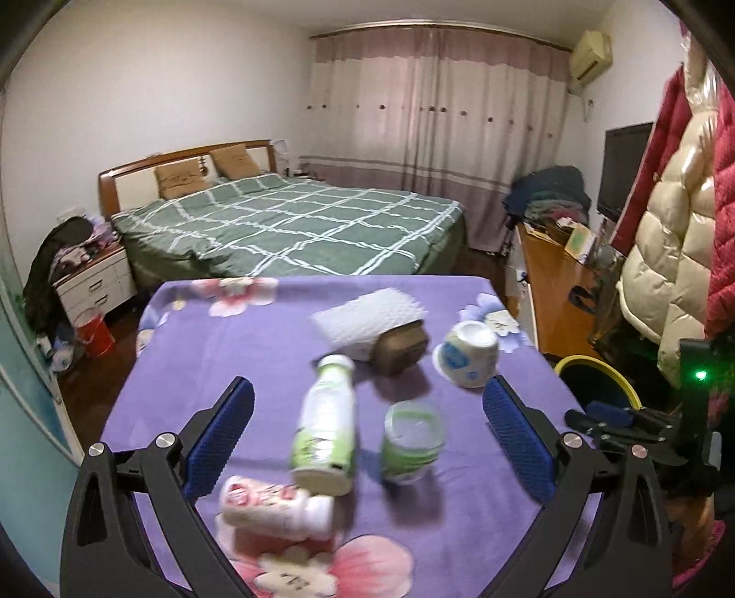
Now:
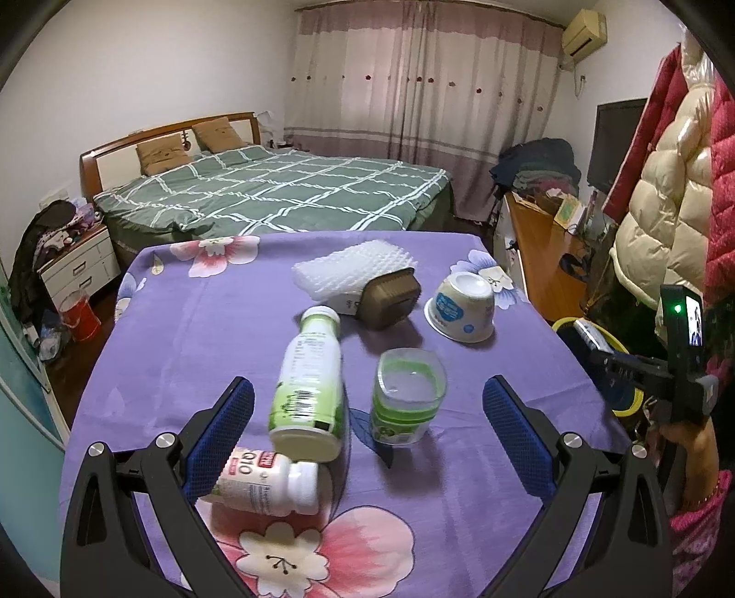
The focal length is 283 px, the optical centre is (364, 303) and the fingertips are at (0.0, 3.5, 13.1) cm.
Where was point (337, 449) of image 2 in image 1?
[349, 486]
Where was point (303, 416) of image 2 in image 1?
[320, 458]
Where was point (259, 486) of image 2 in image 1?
[280, 515]
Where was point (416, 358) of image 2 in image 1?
[422, 408]
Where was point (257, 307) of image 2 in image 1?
[276, 350]
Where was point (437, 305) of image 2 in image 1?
[445, 353]
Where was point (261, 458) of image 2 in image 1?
[283, 492]
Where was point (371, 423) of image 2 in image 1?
[379, 463]
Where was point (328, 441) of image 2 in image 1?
[341, 479]
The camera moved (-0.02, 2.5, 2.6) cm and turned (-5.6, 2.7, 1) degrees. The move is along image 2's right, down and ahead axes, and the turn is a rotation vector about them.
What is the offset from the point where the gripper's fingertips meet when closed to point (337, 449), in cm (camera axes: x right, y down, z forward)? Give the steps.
Same point in image 1: (349, 486)
Lens distortion: too large to triangulate
Estimated depth ≈ 17.6 cm
Right of the camera ≈ -1.8 cm
Down from the camera ≈ 10.0 cm
From the fingertips = (right, down, depth) - fingertips = (-1.8, 10.0, 17.6) - (0.0, 3.5, 13.1) = (-1.8, 6.5, 4.5) cm
Between the fingers? no
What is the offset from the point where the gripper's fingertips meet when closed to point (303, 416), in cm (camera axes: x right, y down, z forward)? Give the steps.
Same point in image 1: (320, 458)
Lens distortion: too large to triangulate
Estimated depth ≈ 16.8 cm
Right of the camera ≈ -3.9 cm
Down from the camera ≈ 7.2 cm
From the fingertips = (right, down, depth) - fingertips = (-3.9, 7.2, 16.8) - (0.0, 3.5, 13.1) = (-3.9, 3.7, 3.7) cm
Between the fingers? no
